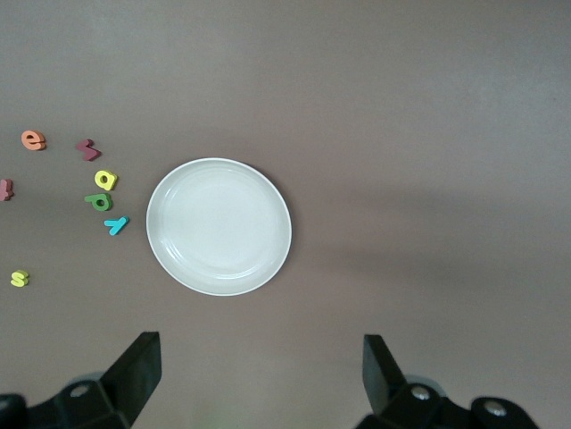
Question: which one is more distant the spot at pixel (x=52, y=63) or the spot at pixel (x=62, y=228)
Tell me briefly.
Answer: The spot at pixel (x=62, y=228) is further.

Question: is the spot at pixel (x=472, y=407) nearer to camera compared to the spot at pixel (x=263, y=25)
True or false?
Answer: True

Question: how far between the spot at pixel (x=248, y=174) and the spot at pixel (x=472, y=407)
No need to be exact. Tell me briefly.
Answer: About 396 millimeters.

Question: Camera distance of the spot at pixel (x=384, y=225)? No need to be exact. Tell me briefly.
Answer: It's roughly 487 millimeters from the lens.

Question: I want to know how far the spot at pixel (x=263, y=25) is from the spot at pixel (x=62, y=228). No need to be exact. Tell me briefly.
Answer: They're about 402 millimeters apart.

